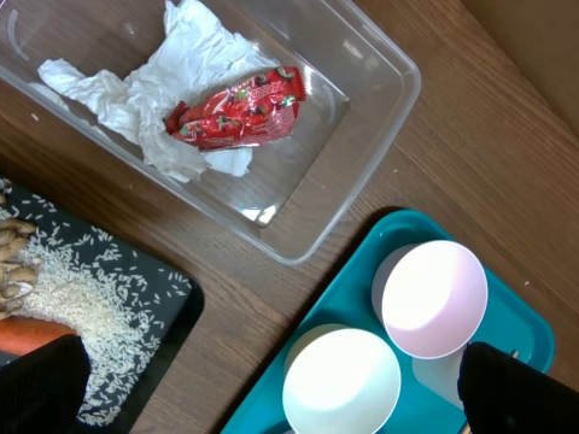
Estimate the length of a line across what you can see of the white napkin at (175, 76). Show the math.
True span ≈ 12.7 cm
Edges: (127, 139), (219, 21)
Apparent span = √((219 - 127)² + (139 - 21)²) = 150 px
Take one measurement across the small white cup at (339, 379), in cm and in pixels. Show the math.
True span ≈ 11.5 cm
Edges: (285, 379), (401, 379)
Apparent span = 401 - 285 = 116 px
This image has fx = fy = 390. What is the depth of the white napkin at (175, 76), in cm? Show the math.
Depth = focal length × true span / apparent span = 390 × 12.7 / 150 = 33.0 cm
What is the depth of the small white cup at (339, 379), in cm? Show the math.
Depth = focal length × true span / apparent span = 390 × 11.5 / 116 = 38.7 cm
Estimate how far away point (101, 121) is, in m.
0.303
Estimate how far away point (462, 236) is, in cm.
44.5
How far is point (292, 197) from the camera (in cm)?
39.1
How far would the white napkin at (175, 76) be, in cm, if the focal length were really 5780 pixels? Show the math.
Depth = focal length × true span / apparent span = 5780 × 12.7 / 150 = 489.4 cm
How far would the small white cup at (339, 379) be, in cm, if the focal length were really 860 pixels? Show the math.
Depth = focal length × true span / apparent span = 860 × 11.5 / 116 = 85.3 cm
